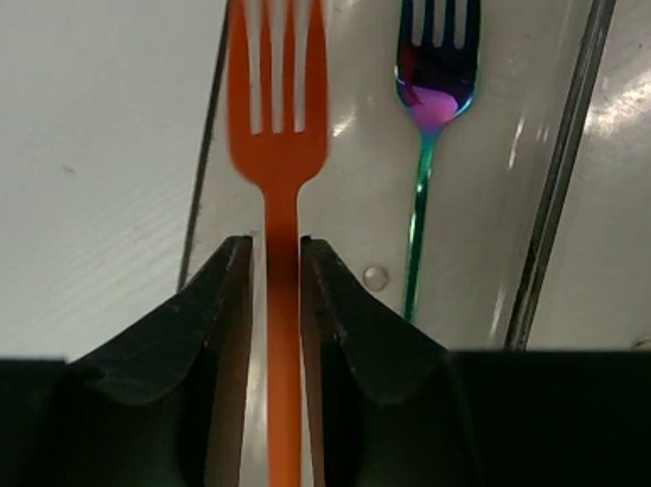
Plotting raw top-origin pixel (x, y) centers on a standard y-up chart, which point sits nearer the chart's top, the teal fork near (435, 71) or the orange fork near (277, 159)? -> the orange fork
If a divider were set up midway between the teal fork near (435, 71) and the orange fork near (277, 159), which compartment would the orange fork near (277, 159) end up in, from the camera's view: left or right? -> left
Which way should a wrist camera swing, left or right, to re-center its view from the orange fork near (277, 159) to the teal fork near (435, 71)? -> right
